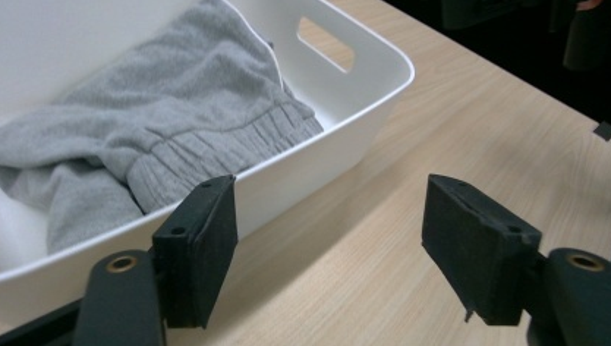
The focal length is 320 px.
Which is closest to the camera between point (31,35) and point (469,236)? point (469,236)
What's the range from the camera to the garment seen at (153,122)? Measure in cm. about 18.3cm
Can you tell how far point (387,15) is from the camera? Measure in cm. about 53.2cm
